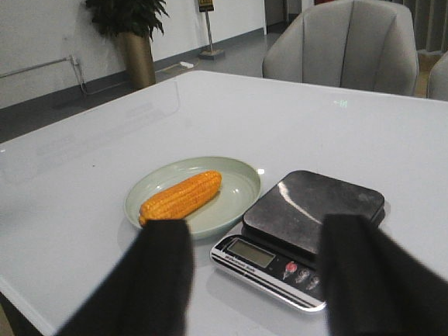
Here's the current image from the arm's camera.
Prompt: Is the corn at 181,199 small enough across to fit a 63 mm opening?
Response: yes

